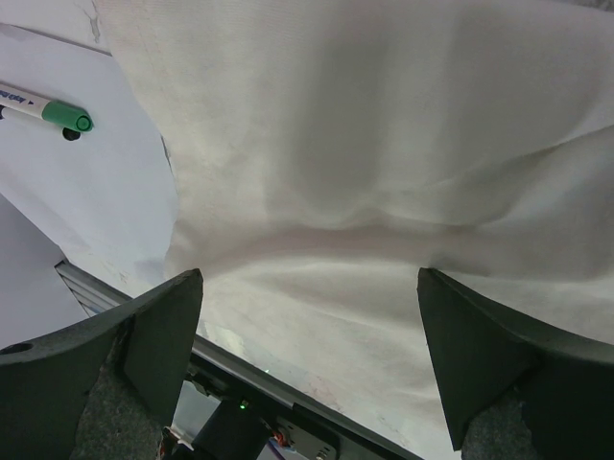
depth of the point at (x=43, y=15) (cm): 19
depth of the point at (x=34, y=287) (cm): 48
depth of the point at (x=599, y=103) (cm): 9
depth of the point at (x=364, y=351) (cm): 21
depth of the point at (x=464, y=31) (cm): 10
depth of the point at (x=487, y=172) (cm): 12
